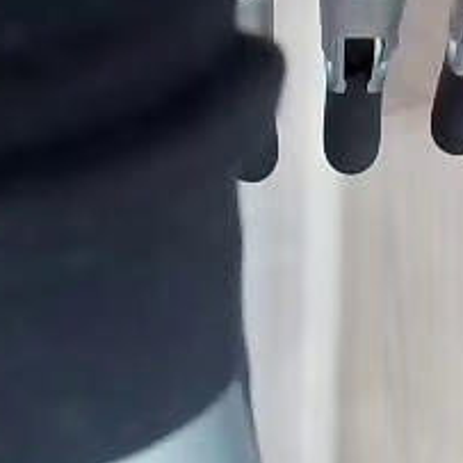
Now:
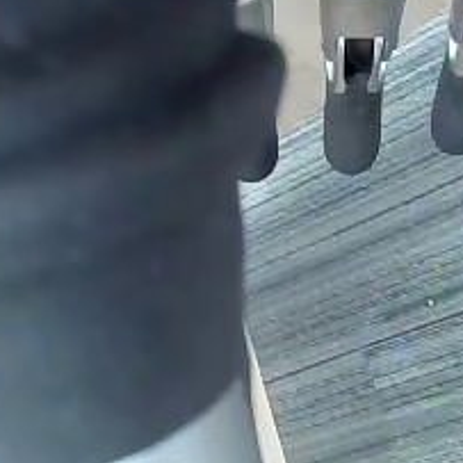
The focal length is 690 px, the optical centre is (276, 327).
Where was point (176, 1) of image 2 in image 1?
on the gripper
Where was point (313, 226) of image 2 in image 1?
out of view
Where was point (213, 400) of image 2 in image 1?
on the gripper
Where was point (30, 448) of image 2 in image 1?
on the gripper
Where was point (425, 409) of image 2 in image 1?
out of view
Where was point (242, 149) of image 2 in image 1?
on the gripper
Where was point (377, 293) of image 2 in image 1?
out of view
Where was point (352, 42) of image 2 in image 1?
on the gripper
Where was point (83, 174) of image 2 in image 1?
on the gripper
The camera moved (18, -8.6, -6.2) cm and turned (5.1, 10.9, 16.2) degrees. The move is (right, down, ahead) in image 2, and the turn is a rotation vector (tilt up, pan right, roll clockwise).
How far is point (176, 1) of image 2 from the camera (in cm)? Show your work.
Same point in image 1: it moves with the camera, so can't triangulate
Depth ≈ 3.9 cm
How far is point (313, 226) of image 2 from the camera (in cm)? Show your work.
Same point in image 1: out of view, so can't triangulate
Depth ≈ 68.4 cm
